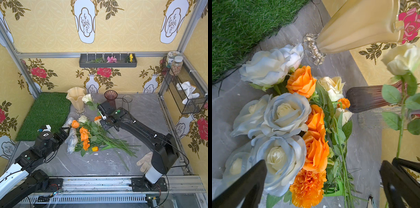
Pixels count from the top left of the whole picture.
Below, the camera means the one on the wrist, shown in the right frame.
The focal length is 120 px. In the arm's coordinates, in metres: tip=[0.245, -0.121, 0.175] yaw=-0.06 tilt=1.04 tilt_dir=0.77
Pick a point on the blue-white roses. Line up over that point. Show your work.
Blue-white roses: pixel (280, 115)
Going straight down, the gripper lands at: (265, 151)
Error right in the image: about 0.013 m
Error up in the image: about 0.047 m
Image right, in the arm's axes = (cos(yaw), sin(yaw)) = (cos(-0.06), sin(-0.06)) = (0.998, -0.060)
Image up, in the arm's axes = (-sin(yaw), cos(yaw)) = (0.060, 0.998)
Move = error right * image right + error up * image up = 0.013 * (0.998, -0.060) + 0.047 * (0.060, 0.998) = (0.016, 0.046) m
Target = tip + move = (0.245, -0.121) + (0.016, 0.046) = (0.261, -0.075) m
Distance to move = sqrt(0.016^2 + 0.046^2) = 0.049 m
Lined up before moving (within 0.02 m)? 0.049 >= 0.02, so no
